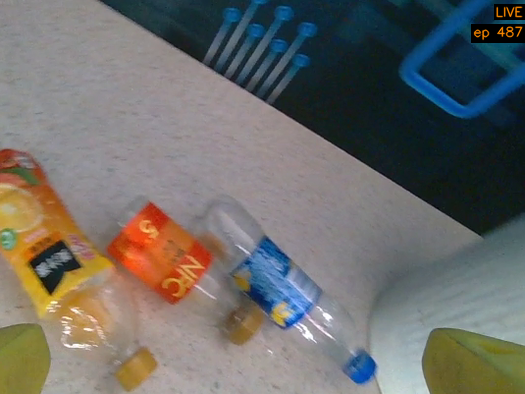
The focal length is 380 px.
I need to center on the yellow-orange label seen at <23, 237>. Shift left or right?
Left
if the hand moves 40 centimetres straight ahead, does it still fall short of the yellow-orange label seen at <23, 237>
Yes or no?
No
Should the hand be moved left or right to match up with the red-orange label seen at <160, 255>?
Left
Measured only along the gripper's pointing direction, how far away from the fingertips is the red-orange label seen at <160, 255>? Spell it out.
Nineteen centimetres
